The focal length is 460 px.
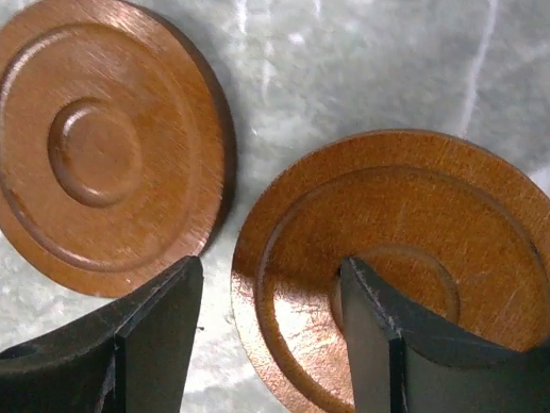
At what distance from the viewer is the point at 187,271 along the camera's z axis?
130mm

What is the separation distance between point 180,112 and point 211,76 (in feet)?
0.05

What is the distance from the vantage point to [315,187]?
14.1 cm

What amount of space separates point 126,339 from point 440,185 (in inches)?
3.70

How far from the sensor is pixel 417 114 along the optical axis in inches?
5.48

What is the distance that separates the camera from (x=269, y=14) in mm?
147

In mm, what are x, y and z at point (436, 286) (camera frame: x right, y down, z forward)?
(50, 25, 141)

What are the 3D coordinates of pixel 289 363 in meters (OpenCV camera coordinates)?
(0.005, 0.054, 0.157)

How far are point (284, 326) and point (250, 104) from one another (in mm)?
75

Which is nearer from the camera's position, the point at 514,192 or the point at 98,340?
the point at 98,340

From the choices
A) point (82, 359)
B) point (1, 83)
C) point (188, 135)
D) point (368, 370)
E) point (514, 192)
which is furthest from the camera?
point (1, 83)

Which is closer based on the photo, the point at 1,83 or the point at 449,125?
the point at 449,125

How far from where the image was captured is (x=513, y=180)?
0.12m

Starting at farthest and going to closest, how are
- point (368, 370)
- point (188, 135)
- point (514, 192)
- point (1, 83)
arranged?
point (1, 83) > point (188, 135) > point (514, 192) > point (368, 370)

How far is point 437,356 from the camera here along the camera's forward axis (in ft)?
0.22

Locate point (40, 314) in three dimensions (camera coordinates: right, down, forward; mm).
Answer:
(-104, 48, 206)

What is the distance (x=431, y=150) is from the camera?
0.13 metres

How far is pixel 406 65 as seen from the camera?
13.7 centimetres

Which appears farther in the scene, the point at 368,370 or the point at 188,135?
the point at 188,135

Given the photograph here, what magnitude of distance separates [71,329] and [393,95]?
0.353 feet

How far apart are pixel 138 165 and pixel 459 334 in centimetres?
12.1

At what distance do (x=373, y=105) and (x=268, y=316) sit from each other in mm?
77

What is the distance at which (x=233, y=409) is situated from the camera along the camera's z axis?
7.25 inches
